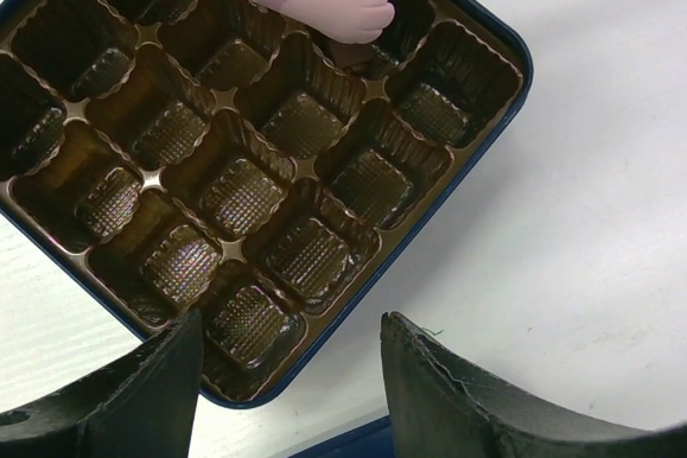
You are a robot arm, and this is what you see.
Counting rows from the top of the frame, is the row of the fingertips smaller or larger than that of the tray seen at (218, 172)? The row number is larger for the fingertips.
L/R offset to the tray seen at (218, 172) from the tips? About 3.5 cm left, I think.
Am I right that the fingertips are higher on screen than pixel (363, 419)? Yes.
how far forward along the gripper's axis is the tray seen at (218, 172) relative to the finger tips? 10.8 cm or so.
